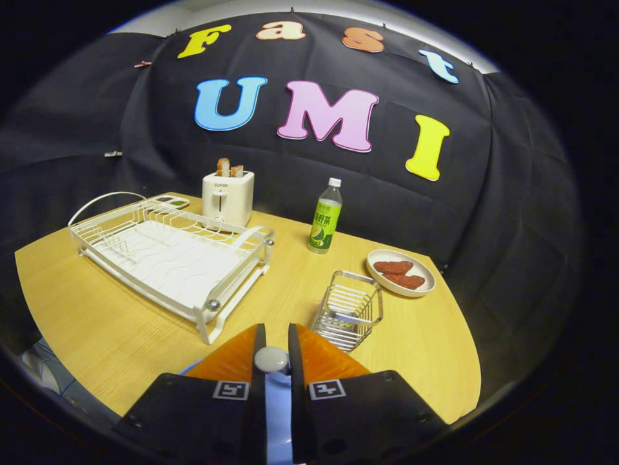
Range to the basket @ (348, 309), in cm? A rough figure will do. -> Around 35 cm.
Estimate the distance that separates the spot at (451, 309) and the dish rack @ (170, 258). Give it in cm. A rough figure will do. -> About 66 cm.
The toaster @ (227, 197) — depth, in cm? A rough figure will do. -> 48 cm.
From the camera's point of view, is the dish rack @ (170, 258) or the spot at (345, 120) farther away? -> The spot at (345, 120), I'd say.
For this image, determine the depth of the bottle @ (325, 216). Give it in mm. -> About 505 mm.
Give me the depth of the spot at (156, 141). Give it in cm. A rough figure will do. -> Approximately 68 cm.
